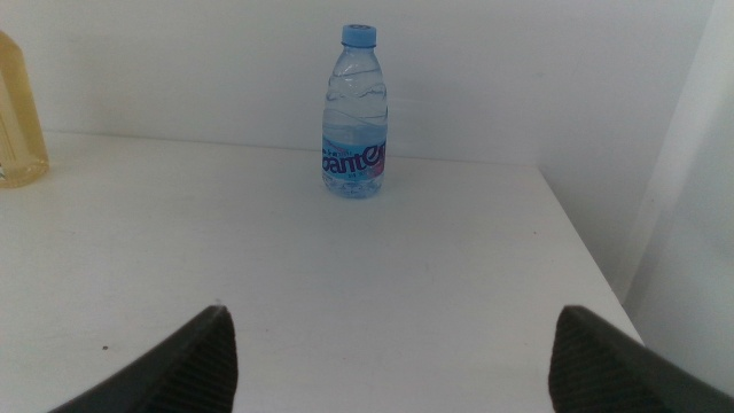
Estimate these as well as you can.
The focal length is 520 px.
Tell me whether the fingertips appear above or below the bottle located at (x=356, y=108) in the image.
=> Below
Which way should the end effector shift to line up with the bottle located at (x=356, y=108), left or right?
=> Left
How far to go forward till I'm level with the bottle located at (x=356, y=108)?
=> 39.7 cm
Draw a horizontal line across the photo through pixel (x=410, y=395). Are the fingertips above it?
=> Yes
